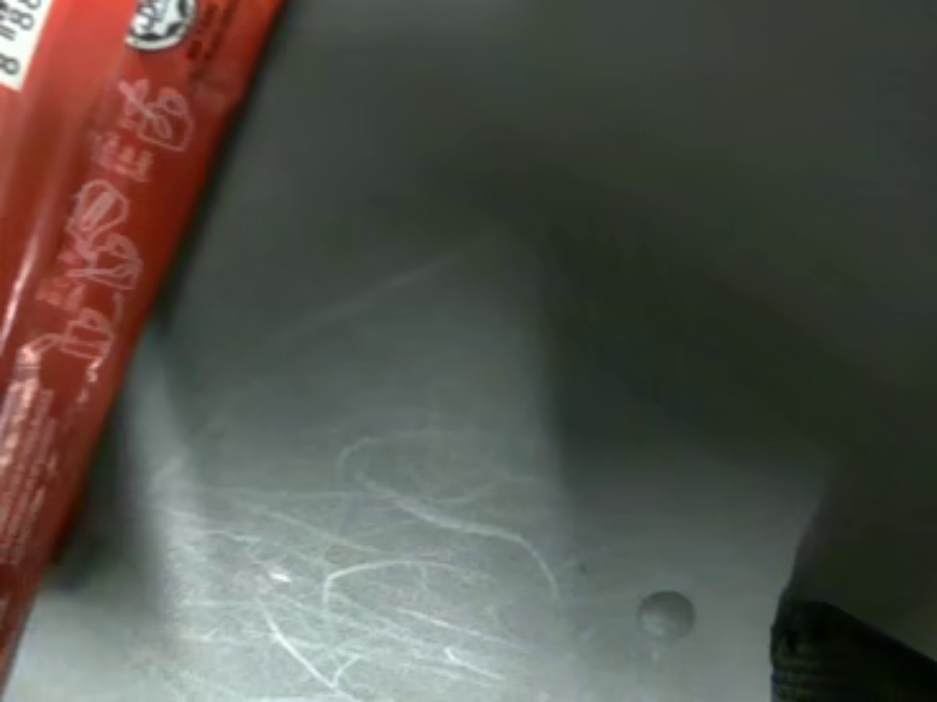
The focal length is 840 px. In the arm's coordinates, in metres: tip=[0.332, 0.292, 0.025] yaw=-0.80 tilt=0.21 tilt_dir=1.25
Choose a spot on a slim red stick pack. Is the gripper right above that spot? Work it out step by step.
Slim red stick pack: at (70, 85)
Spot straight below the gripper: (373, 609)
Offset right in the picture ≈ -0.030 m
Offset up in the picture ≈ 0.061 m
Picture right, in the arm's axes = (cos(yaw), sin(yaw)) = (cos(-0.80), sin(-0.80)) = (0.697, -0.717)
Picture up, in the arm's axes = (-sin(yaw), cos(yaw)) = (0.717, 0.697)
Move = offset right × picture right + offset up × picture up = -0.030 × (0.697, -0.717) + 0.061 × (0.717, 0.697) = (0.023, 0.064) m
Target = tip + move = (0.332, 0.292) + (0.023, 0.064) = (0.355, 0.356) m
Length of the move = √(0.023² + 0.064²) = 0.068 m
Lined up (within 0.02 m)? 0.068 ≥ 0.02, so no
